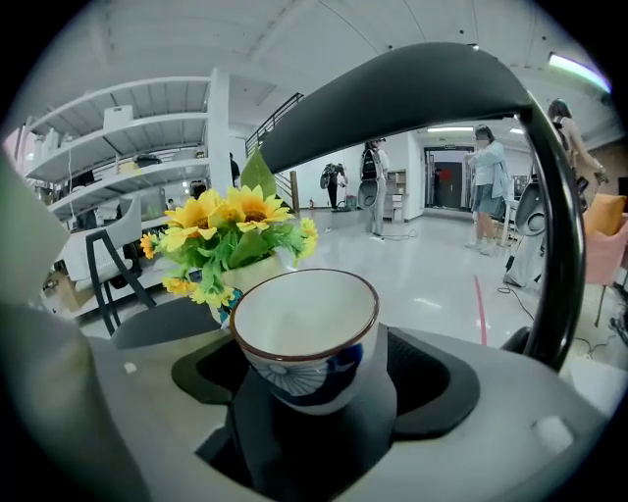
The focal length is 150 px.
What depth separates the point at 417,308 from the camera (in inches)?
28.32

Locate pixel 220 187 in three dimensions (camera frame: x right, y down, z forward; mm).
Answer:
(-956, -675, 1294)

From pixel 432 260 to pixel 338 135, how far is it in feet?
5.34

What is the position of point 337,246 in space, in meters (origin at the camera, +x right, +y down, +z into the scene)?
(0.298, -0.092, 1.890)

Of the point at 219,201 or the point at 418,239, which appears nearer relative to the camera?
the point at 219,201

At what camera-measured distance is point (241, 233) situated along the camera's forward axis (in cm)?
12.4

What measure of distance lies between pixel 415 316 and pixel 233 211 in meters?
0.91

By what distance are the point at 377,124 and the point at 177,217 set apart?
219mm

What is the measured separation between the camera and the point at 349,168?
12.762 ft

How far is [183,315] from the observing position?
0.19m

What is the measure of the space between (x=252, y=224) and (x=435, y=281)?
1.27 meters

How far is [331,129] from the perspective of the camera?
148mm

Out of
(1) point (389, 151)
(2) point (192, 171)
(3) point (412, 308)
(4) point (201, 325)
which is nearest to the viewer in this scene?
(4) point (201, 325)

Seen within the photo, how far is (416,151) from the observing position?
3207 millimetres

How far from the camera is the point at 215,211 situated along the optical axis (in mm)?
115

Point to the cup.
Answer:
(304,329)

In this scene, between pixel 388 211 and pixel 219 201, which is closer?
pixel 219 201

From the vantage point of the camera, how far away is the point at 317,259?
1551 millimetres
